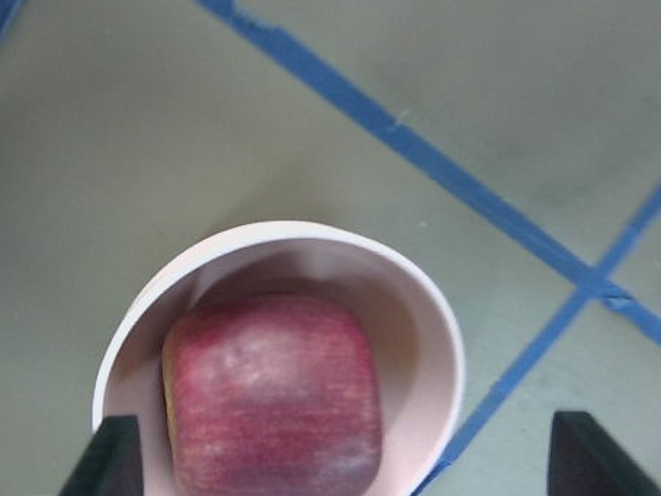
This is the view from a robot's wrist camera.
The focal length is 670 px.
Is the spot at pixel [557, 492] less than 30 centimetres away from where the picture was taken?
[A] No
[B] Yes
[B] Yes

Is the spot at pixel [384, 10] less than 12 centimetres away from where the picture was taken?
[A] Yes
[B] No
[B] No

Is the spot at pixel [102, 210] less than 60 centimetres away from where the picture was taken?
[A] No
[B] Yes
[B] Yes

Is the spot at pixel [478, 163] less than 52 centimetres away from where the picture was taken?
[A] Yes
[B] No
[A] Yes

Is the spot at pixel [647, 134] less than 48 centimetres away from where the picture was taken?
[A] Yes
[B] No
[A] Yes

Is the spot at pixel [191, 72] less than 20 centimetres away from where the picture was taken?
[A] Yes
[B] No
[B] No

